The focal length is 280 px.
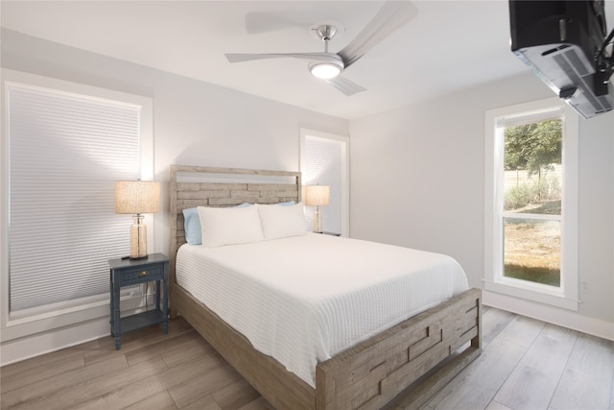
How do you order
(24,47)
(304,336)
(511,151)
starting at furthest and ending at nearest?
(511,151) > (24,47) > (304,336)

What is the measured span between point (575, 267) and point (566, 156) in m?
1.08

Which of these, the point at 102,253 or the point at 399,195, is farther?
the point at 399,195

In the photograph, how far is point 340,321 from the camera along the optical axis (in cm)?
143

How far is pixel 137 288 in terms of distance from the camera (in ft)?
9.25

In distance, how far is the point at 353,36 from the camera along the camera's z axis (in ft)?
7.54

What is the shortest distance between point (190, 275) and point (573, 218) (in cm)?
367

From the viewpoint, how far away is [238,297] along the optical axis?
72.6 inches

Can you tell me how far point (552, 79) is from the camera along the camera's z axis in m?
1.12

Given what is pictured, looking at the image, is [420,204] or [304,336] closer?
[304,336]

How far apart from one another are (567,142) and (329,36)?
250cm

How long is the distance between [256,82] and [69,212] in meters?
2.25

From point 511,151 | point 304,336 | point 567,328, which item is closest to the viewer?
point 304,336

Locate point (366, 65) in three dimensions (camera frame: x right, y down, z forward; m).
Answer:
(0.60, -1.40, 2.80)

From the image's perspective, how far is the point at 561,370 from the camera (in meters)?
2.04

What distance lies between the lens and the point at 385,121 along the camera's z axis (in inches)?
171

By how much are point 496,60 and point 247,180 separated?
296 cm

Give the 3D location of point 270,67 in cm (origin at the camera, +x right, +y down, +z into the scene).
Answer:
(-38, -140, 285)

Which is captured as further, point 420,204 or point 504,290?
point 420,204

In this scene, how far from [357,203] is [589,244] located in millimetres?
2842

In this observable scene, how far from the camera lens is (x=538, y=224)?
302 cm

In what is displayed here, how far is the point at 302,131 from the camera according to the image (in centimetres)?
418

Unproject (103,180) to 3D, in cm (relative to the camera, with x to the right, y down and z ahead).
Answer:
(-191, -22, 262)
